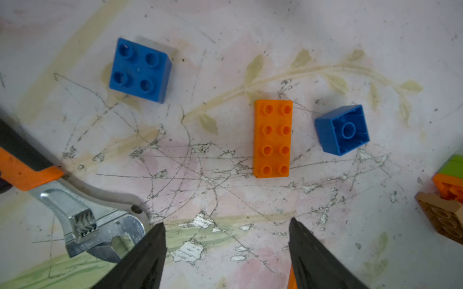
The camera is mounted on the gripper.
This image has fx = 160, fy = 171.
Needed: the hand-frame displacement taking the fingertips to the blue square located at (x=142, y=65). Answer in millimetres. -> 57 left / 81 up / 55 forward
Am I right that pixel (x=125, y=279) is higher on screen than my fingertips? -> no
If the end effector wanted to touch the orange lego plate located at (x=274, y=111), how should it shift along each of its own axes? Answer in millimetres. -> 38 right / 47 up / 70 forward
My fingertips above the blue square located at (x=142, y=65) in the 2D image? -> no
